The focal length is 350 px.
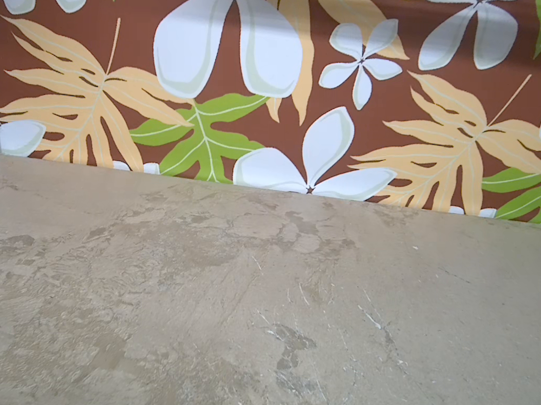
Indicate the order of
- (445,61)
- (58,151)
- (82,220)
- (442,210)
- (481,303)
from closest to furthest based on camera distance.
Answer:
(82,220) → (481,303) → (58,151) → (445,61) → (442,210)

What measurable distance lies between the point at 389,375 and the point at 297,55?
0.35 meters

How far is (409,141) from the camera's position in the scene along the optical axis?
551 mm

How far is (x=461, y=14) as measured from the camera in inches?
19.21

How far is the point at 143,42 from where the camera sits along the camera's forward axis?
0.43 m

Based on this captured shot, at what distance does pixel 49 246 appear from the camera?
0.957 ft

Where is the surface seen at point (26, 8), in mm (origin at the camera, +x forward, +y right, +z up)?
(383, -290, 219)

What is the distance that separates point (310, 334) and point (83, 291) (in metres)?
0.19

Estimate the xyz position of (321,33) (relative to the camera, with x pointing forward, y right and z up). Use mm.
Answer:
(466, 52, 186)

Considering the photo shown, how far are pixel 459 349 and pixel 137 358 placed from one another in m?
0.26

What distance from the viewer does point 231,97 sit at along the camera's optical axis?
479 mm

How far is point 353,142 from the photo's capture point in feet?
1.77

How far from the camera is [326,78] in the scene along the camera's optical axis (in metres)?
0.49

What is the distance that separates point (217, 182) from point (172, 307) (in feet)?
0.91

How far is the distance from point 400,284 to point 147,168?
1.135 ft

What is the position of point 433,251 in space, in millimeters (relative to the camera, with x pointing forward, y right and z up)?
(456, 175, -55)

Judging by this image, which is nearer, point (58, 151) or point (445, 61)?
point (58, 151)

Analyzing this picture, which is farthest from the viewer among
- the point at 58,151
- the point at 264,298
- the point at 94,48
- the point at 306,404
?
the point at 58,151

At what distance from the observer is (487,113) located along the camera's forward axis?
21.71 inches

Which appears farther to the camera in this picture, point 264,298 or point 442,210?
point 442,210

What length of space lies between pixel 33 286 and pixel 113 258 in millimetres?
72

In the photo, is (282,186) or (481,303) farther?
(282,186)

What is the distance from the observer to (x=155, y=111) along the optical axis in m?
0.47
